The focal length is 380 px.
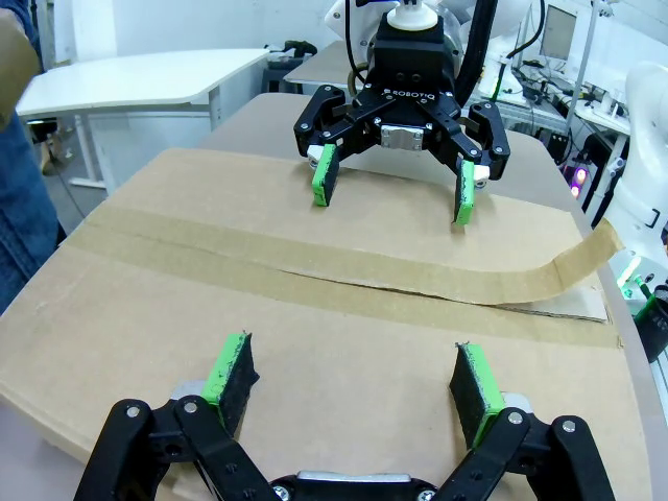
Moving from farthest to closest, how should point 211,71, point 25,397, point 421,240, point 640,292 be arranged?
point 211,71
point 640,292
point 421,240
point 25,397

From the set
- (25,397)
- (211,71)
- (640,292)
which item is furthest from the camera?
(211,71)

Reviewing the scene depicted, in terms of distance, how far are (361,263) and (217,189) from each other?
124 mm

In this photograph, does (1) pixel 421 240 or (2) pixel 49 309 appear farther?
(1) pixel 421 240

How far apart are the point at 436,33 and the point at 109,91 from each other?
82.9cm

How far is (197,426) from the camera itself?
9.0cm

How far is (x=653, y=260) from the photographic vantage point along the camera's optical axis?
1.325ft

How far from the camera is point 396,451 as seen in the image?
13.2 cm

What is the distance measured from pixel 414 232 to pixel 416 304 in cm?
6.1

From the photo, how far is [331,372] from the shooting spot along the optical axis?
15.8 centimetres

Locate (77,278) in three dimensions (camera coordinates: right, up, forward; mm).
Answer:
(-155, -5, 184)

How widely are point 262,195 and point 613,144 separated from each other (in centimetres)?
137.6

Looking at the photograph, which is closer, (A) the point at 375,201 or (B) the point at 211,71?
(A) the point at 375,201

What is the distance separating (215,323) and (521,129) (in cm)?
125.8

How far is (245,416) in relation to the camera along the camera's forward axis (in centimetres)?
13.9

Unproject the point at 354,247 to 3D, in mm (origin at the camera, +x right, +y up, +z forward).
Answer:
(7, 13, 221)

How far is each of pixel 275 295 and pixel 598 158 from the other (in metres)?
1.466

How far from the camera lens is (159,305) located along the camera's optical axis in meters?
0.177

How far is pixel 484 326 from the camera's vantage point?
7.14 inches

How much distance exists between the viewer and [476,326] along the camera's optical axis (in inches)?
7.13

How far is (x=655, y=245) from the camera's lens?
39.8cm

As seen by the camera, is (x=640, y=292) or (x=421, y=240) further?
(x=640, y=292)

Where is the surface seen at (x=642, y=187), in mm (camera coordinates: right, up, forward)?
(395, 109, 375)
